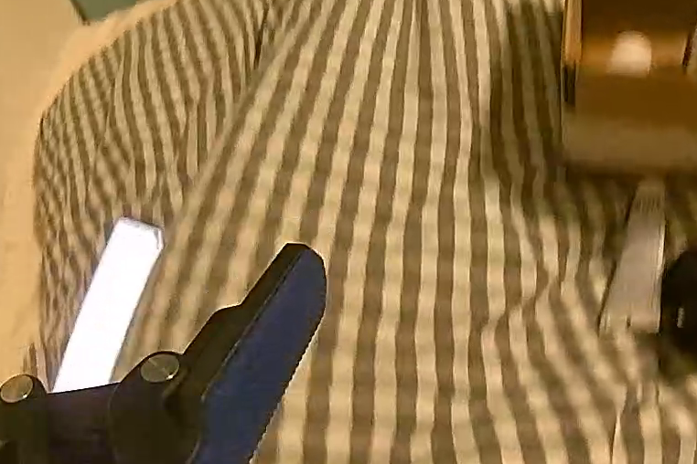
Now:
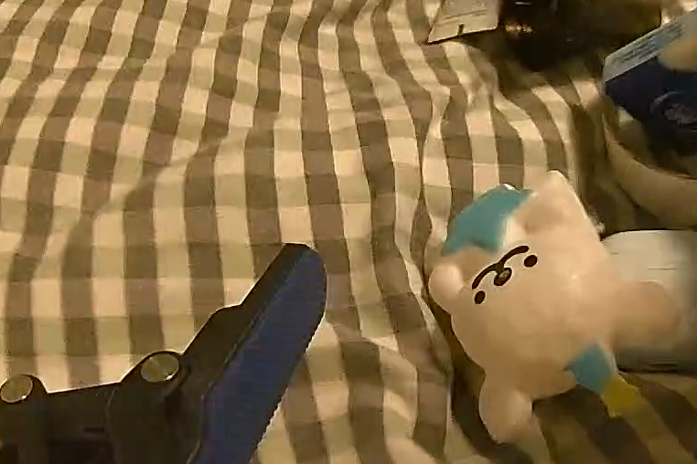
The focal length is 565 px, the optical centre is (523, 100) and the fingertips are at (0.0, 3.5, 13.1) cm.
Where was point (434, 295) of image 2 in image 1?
out of view
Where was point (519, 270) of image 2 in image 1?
out of view
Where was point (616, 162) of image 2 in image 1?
out of view
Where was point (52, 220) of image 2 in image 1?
out of view
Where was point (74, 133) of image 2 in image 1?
[332, 441]
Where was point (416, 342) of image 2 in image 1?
out of view
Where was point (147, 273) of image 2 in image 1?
out of view
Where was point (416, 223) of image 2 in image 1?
out of view
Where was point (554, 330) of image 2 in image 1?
out of view
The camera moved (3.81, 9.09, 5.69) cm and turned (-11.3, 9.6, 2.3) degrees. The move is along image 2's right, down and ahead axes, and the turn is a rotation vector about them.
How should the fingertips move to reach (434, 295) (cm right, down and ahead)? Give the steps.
In image 1: out of view, so can't triangulate
Estimated depth ≈ 14.5 cm
Right of the camera ≈ -2.4 cm
Down from the camera ≈ 5.3 cm
Offset = (right, down, depth) − fingertips = (-2.4, 5.3, 14.5) − (0.0, 3.5, 13.1) = (-2.4, 1.8, 1.4) cm
Between the fingers? no
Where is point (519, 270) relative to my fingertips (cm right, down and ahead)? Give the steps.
In image 1: out of view, so can't triangulate
Estimated depth ≈ 12.9 cm
Right of the camera = (x − centre x) × depth ÷ focal length = (519 − 523) × 12.9 ÷ 565 = -0.1 cm
Down from the camera = (y − centre y) × depth ÷ focal length = (270 − 100) × 12.9 ÷ 565 = 3.9 cm
Offset = (right, down, depth) − fingertips = (-0.1, 3.9, 12.9) − (0.0, 3.5, 13.1) = (-0.1, 0.4, -0.2) cm
Between the fingers? yes
